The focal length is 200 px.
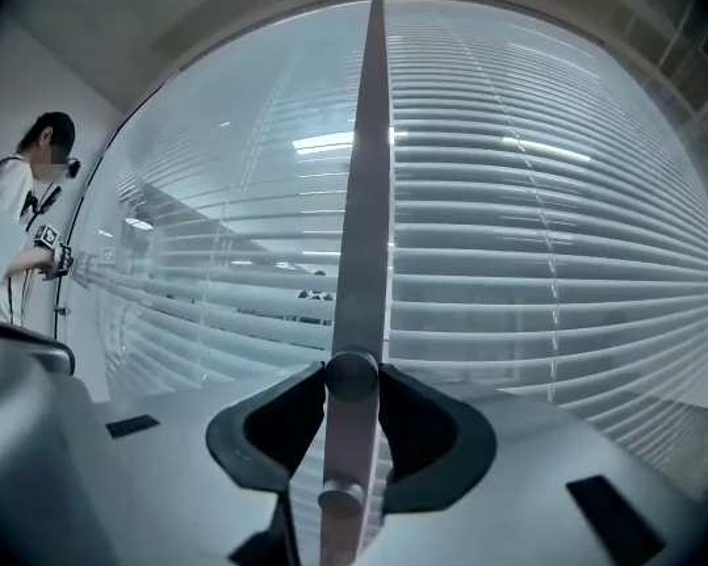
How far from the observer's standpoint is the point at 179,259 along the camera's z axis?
208 millimetres

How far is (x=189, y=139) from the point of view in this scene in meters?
0.242

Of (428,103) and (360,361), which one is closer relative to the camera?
(360,361)

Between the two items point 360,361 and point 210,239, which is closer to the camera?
point 360,361

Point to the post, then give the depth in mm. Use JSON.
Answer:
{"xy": [367, 168], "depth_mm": 138}

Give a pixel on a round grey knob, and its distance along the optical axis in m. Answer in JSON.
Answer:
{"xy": [350, 373], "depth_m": 0.109}

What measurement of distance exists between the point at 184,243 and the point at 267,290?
0.157 meters

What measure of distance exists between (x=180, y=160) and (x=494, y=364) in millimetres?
503

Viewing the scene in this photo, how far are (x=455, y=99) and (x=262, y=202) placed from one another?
0.247 metres

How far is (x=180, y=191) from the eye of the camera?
0.226m

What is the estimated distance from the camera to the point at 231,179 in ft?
0.674

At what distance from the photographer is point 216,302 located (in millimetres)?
187

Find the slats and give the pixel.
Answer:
(544, 247)

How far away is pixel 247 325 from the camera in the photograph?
0.177 metres

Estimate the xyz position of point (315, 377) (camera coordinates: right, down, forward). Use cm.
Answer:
(-2.0, 5.1, 10.1)

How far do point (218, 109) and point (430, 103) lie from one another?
36.4cm

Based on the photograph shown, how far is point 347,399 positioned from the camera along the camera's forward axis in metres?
0.110

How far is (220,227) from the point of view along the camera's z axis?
0.201m

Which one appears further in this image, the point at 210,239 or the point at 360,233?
the point at 210,239

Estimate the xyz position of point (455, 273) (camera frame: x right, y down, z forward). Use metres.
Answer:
(0.076, -0.006, 0.140)
